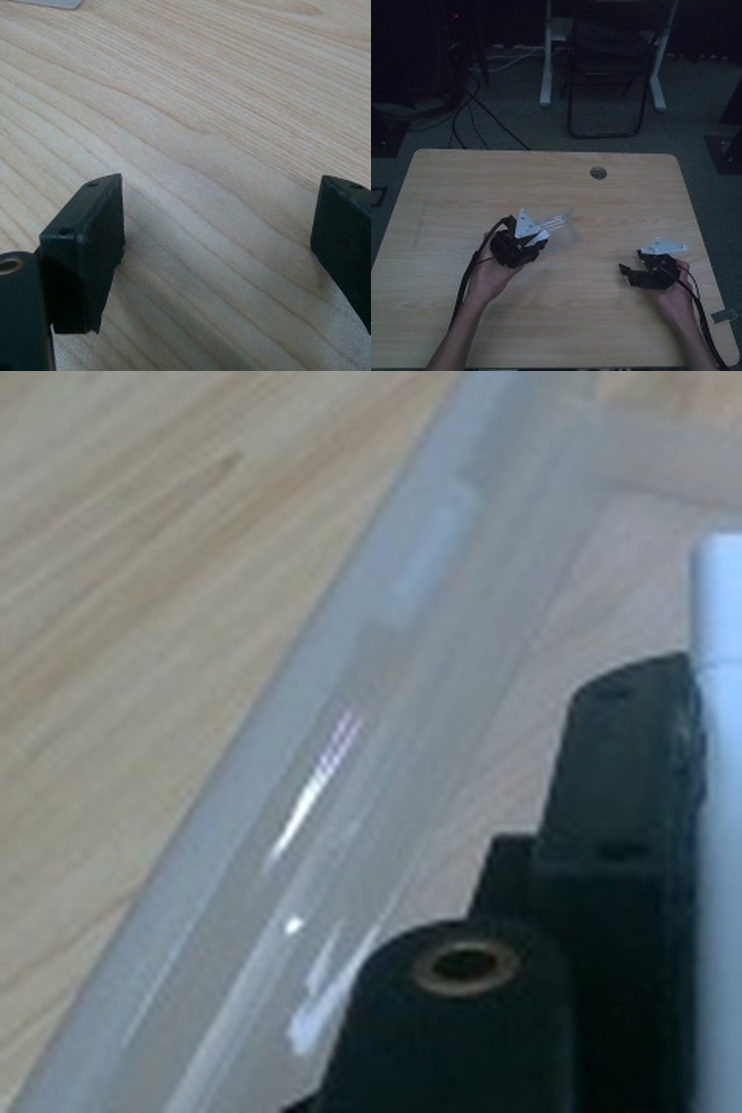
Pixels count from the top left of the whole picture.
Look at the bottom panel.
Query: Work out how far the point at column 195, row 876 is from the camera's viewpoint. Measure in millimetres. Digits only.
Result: 126
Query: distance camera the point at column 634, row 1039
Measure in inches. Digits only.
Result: 3.1
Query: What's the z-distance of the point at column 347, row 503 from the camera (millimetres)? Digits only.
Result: 264
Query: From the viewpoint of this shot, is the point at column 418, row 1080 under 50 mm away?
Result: No.
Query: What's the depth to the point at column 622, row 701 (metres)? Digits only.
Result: 0.097
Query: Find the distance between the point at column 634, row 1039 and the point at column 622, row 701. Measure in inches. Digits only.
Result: 1.2
